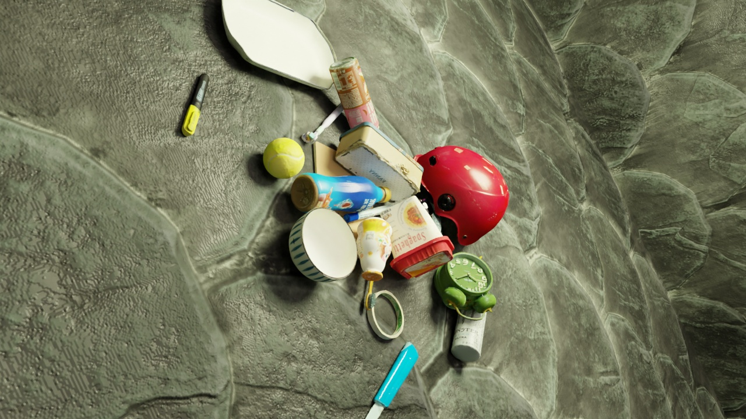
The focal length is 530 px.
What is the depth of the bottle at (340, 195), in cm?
92.9
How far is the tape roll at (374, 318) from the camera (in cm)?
94.8
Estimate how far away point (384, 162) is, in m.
0.982
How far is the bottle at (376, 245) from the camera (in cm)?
93.4
